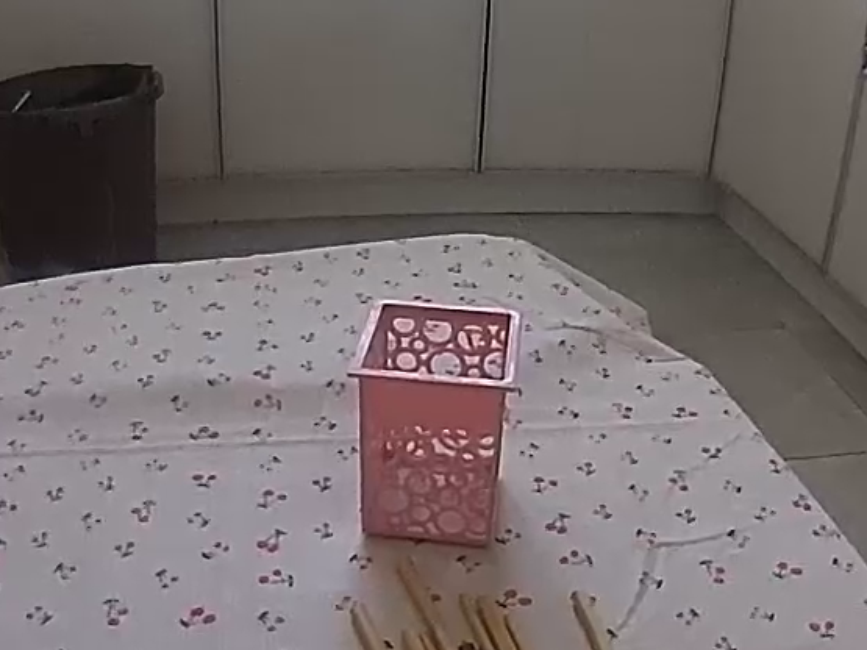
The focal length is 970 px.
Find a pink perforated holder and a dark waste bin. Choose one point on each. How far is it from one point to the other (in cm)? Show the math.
Pink perforated holder: pixel (436, 441), depth: about 45.9 cm
Dark waste bin: pixel (66, 161), depth: about 111.0 cm
Offset across the image: about 51.9 cm
Depth offset = 111.0 - 45.9 = 65.1 cm
Distance = sqrt(offset across the image^2 + depth offset^2) = sqrt(51.9^2 + 65.1^2) = 83.3 cm
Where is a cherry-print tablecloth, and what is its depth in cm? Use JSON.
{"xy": [100, 639], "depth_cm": 42.9}
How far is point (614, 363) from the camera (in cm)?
65.4
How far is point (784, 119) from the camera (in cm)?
127.5
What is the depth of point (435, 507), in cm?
48.2
